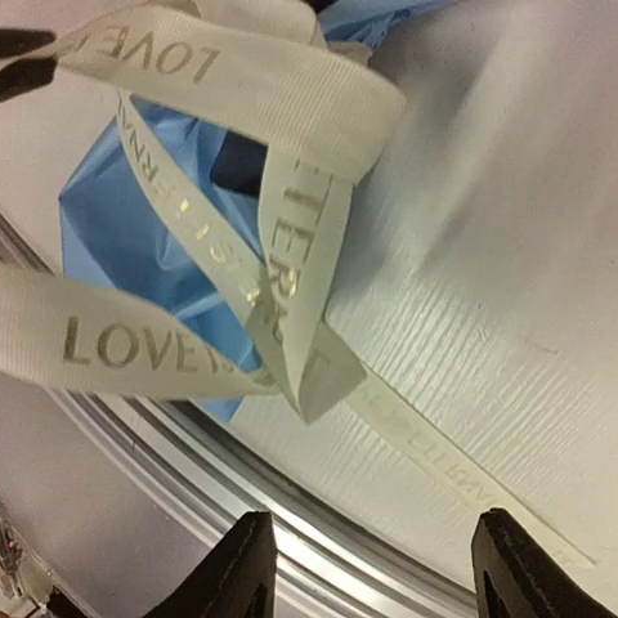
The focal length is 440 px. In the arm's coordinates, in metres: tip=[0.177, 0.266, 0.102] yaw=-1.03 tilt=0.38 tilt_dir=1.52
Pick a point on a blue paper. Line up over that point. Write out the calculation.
Blue paper: at (117, 245)
Spot straight below the gripper: (455, 365)
Offset right in the picture ≈ -0.133 m
Offset up in the picture ≈ 0.058 m
Picture right, in the arm's axes = (cos(yaw), sin(yaw)) = (cos(-1.03), sin(-1.03)) = (0.515, -0.857)
Picture up, in the arm's axes = (-sin(yaw), cos(yaw)) = (0.857, 0.515)
Move = offset right × picture right + offset up × picture up = -0.133 × (0.515, -0.857) + 0.058 × (0.857, 0.515) = (-0.019, 0.144) m
Goal = tip + move = (0.177, 0.266) + (-0.019, 0.144) = (0.158, 0.410) m
Length of the move = √((-0.019)² + 0.144²) = 0.145 m
Lined up already (within 0.02 m)? 0.145 ≥ 0.02, so no
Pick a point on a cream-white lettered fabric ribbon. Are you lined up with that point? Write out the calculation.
Cream-white lettered fabric ribbon: at (267, 80)
Spot straight below the gripper: (455, 365)
Offset right in the picture ≈ -0.027 m
Offset up in the picture ≈ 0.099 m
Picture right, in the arm's axes = (cos(yaw), sin(yaw)) = (cos(-1.03), sin(-1.03)) = (0.515, -0.857)
Picture up, in the arm's axes = (-sin(yaw), cos(yaw)) = (0.857, 0.515)
Move = offset right × picture right + offset up × picture up = -0.027 × (0.515, -0.857) + 0.099 × (0.857, 0.515) = (0.071, 0.074) m
Goal = tip + move = (0.177, 0.266) + (0.071, 0.074) = (0.248, 0.340) m
Length of the move = √(0.071² + 0.074²) = 0.103 m
Lined up (within 0.02 m)? 0.103 ≥ 0.02, so no
